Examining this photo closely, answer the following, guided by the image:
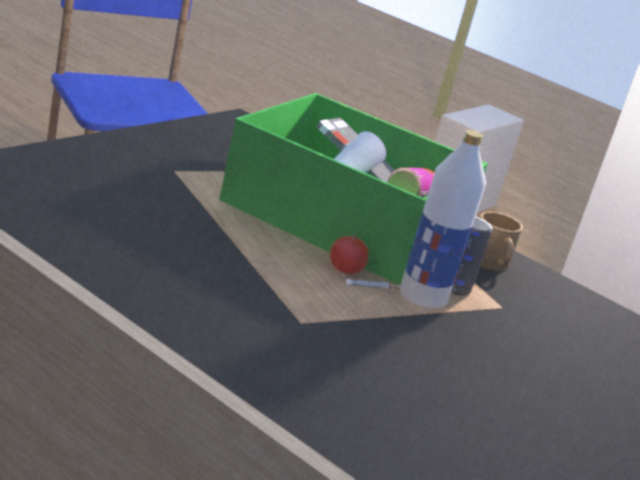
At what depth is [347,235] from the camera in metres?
1.92

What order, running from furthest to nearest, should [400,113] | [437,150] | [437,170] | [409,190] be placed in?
[400,113] > [437,150] > [409,190] > [437,170]

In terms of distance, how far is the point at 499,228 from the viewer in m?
2.01

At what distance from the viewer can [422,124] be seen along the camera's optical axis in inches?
207.45

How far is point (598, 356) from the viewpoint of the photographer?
1825mm

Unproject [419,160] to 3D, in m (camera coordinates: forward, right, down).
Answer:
(2.132, 0.200, -0.160)

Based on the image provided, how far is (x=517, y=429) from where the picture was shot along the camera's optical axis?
61.47 inches

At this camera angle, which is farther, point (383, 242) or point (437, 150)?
point (437, 150)

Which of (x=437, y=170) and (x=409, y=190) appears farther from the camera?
(x=409, y=190)

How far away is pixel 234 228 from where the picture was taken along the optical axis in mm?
1944

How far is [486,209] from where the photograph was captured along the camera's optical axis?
14.575 feet

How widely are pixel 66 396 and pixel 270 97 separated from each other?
4.00m

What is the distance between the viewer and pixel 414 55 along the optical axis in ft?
21.13

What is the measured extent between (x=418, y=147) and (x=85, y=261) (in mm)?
743

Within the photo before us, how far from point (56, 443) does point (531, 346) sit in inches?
34.63

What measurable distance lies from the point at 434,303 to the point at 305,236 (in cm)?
28.2

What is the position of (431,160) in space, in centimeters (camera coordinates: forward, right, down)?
(211.9, 22.3, -15.9)

